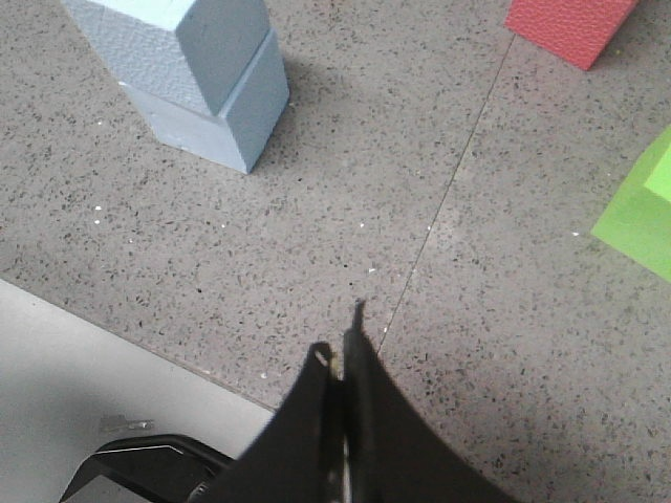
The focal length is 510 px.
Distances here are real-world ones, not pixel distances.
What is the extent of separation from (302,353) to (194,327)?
60 millimetres

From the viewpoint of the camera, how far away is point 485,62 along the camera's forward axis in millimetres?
327

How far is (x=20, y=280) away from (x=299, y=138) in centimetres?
17.7

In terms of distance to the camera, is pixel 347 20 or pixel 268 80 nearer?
pixel 268 80

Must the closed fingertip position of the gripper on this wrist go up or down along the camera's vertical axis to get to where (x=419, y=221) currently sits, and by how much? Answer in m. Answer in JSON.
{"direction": "up", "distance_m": 0.042}

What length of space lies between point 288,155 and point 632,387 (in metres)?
0.220

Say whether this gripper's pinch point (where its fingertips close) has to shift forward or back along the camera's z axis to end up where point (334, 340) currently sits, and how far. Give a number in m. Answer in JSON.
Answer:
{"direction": "forward", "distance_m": 0.155}

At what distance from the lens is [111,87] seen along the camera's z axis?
33.2cm

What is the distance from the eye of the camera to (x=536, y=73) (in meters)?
0.322

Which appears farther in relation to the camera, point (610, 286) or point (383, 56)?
point (383, 56)

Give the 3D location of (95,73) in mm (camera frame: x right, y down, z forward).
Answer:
(-153, -107, 337)

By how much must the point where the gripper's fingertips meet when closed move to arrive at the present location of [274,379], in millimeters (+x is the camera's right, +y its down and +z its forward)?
(-33, 40, 149)

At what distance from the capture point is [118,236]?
0.297 m

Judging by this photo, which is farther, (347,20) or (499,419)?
(347,20)

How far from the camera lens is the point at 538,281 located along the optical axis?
0.908ft

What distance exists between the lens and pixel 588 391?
0.257m

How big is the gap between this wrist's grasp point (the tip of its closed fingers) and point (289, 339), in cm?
15.9

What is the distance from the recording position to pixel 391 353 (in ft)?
0.876

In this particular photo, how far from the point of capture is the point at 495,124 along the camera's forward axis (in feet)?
1.021

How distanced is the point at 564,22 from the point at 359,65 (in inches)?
4.80

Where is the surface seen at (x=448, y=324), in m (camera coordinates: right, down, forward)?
(0.061, 0.044, 0.271)

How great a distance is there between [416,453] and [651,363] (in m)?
0.241

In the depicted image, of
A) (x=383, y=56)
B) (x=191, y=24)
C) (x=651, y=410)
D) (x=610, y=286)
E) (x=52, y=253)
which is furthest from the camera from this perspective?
(x=383, y=56)

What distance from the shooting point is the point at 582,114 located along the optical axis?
31.1 centimetres

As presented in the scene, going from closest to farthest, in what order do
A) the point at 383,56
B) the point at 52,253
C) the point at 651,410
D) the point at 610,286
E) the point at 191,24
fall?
the point at 191,24, the point at 651,410, the point at 610,286, the point at 52,253, the point at 383,56

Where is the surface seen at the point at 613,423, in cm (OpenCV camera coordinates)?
(13.6, 8.9, 25.1)

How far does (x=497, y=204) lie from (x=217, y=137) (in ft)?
0.523
